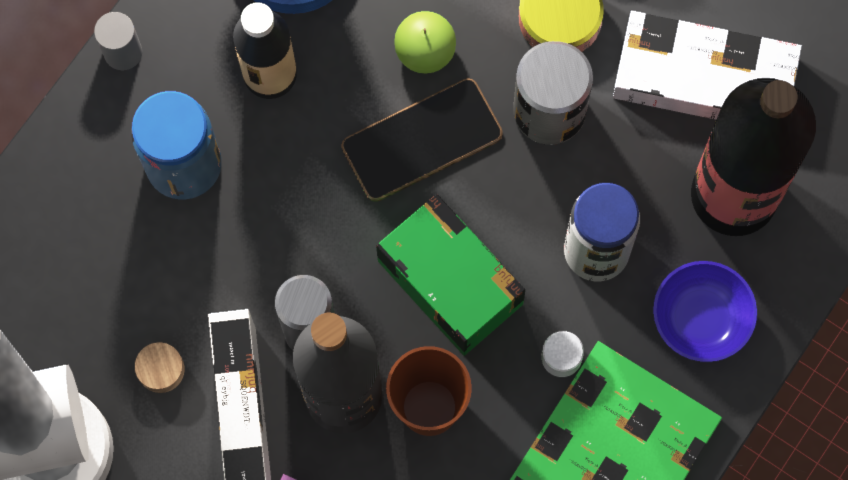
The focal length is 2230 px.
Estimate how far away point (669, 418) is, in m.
2.166
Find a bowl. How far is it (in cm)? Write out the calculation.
Pixel: (705, 311)
Edges: (654, 311), (756, 311)
Apparent size = 756 - 654 = 102 px
Actual size: about 9.9 cm
Depth = focal length * actual size / apparent size = 2230 * 9.9 / 102 = 216.4 cm
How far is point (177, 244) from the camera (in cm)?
222.6
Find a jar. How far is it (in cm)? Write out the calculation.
Pixel: (176, 145)
Edges: (139, 157), (213, 133)
Apparent size = sqrt((213 - 139)^2 + (157 - 133)^2) = 78 px
Actual size: about 7.5 cm
Depth = focal length * actual size / apparent size = 2230 * 7.5 / 78 = 214.4 cm
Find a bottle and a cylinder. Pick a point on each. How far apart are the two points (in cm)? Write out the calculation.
Bottle: at (338, 373), depth: about 196.6 cm
Cylinder: at (118, 40), depth: about 221.2 cm
Difference in the image plane: about 39.0 cm
Depth difference = 221.2 - 196.6 = 24.6 cm
Total distance = sqrt(difference in the image plane^2 + depth difference^2) = sqrt(39.0^2 + 24.6^2) = 46.1 cm
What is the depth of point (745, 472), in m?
2.977
